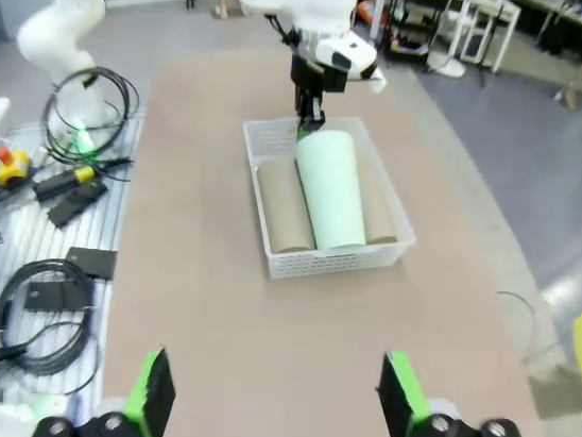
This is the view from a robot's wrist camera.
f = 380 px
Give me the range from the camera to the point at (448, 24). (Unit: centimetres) 289.2
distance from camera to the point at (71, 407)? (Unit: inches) 20.0
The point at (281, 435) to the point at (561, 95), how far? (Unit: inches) 154.1
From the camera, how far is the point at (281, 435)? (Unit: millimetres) 408
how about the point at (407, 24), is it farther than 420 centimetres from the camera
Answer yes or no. No
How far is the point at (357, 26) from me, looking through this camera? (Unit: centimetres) 318.8
